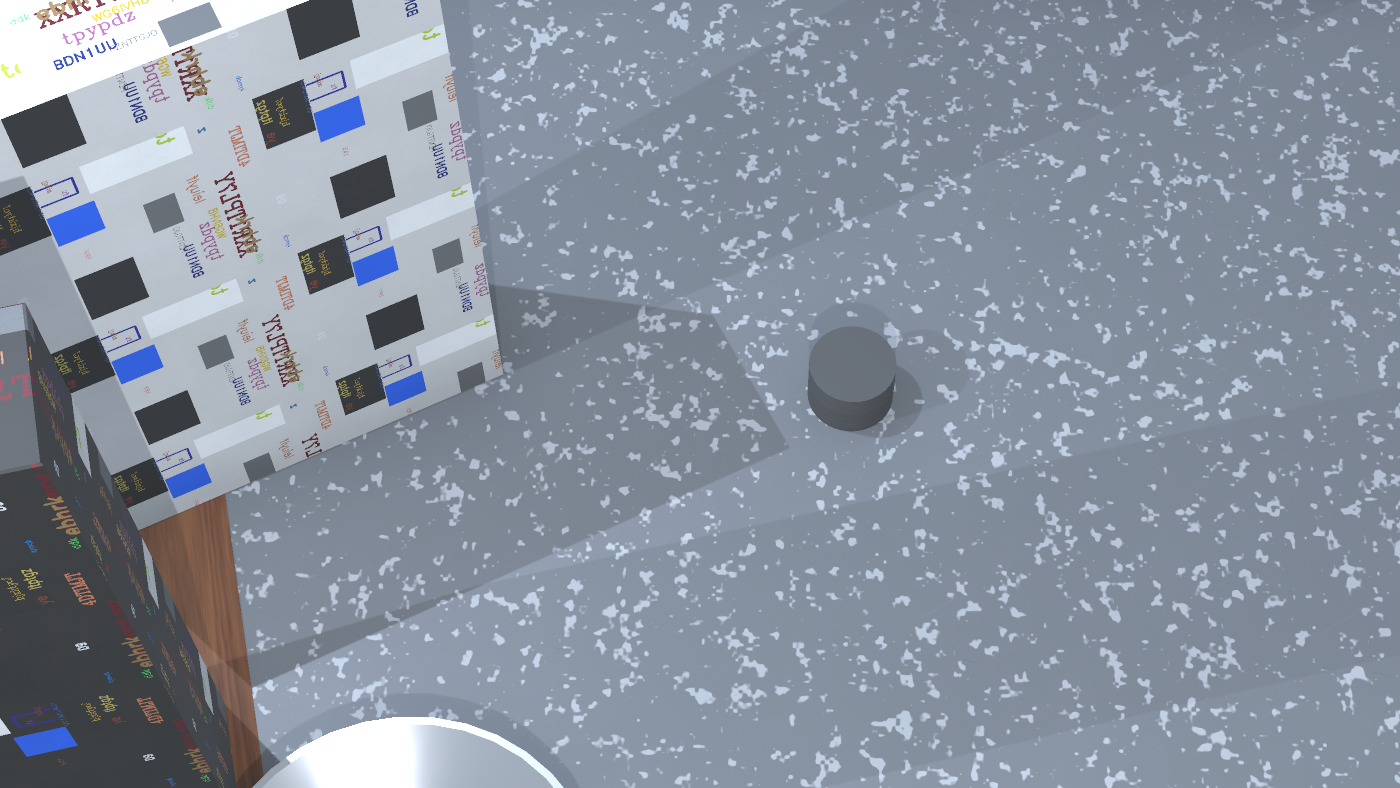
- point (x=712, y=497) depth from viewpoint: 101.3cm
- camera range to the cylinder at (x=851, y=378): 101.0cm
- point (x=104, y=432) depth value: 93.5cm
- 3D distance between point (x=429, y=397) and the cylinder at (x=851, y=378): 18.0cm
- point (x=927, y=568)–point (x=473, y=135) distance: 29.6cm
- point (x=218, y=696) → point (x=104, y=432) length: 11.4cm
- measured depth of point (x=397, y=167): 88.2cm
